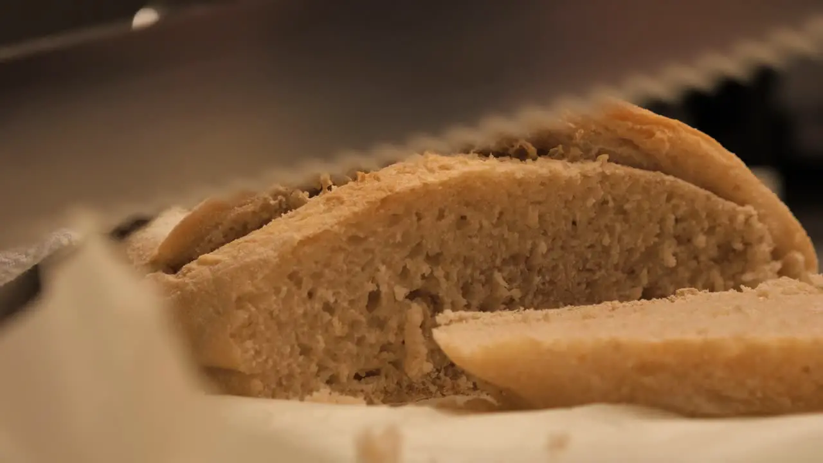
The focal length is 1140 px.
In this image, the depth of the loaf of bread at pixel (466, 252) is roughly 0.25 m.
